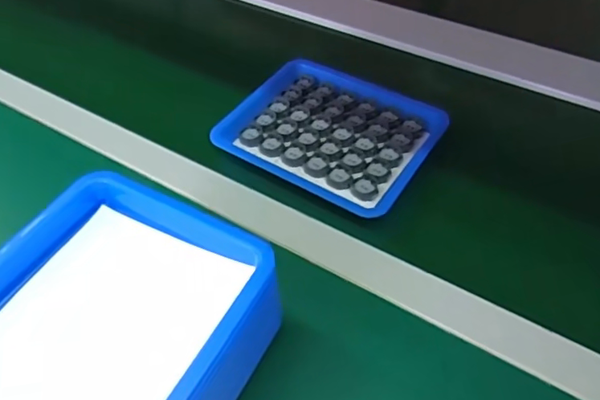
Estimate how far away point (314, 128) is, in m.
0.61
